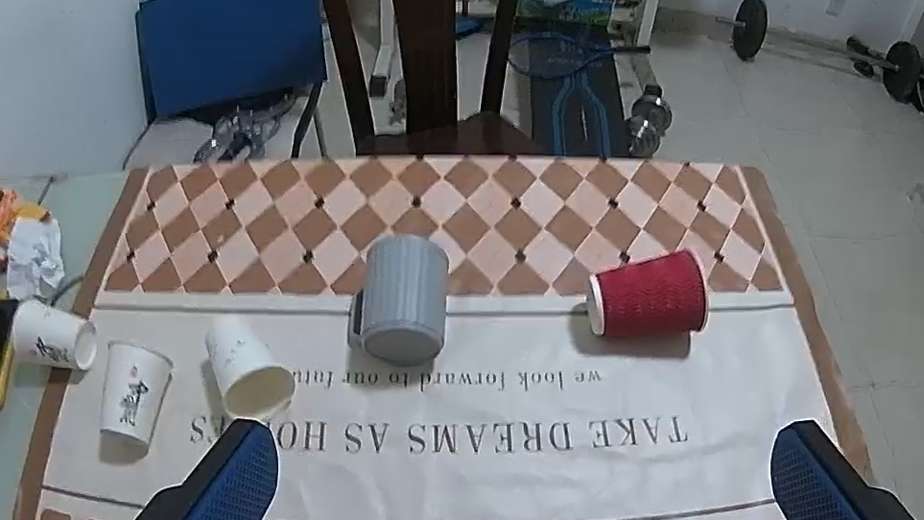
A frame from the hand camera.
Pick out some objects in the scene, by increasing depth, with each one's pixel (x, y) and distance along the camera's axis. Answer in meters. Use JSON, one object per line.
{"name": "white paper cup", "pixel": [137, 378], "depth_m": 0.473}
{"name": "white paper cup", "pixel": [41, 333], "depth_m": 0.479}
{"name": "white paper cup", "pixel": [250, 384], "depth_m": 0.505}
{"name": "gray mug", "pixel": [397, 317], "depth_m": 0.527}

